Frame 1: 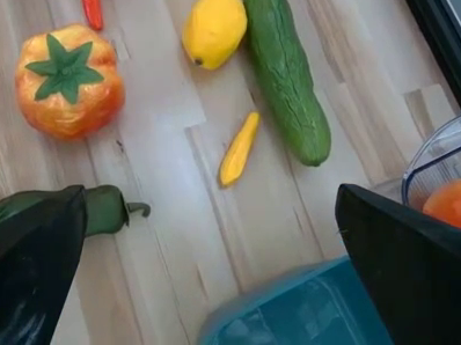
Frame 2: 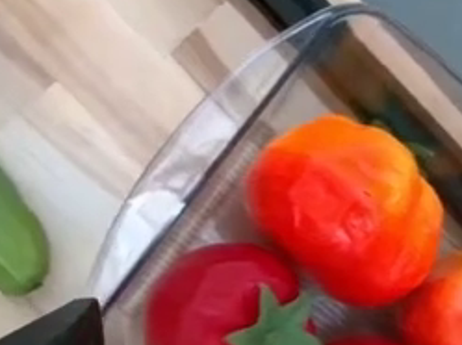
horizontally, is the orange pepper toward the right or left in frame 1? Left.
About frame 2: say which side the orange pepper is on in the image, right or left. Right.
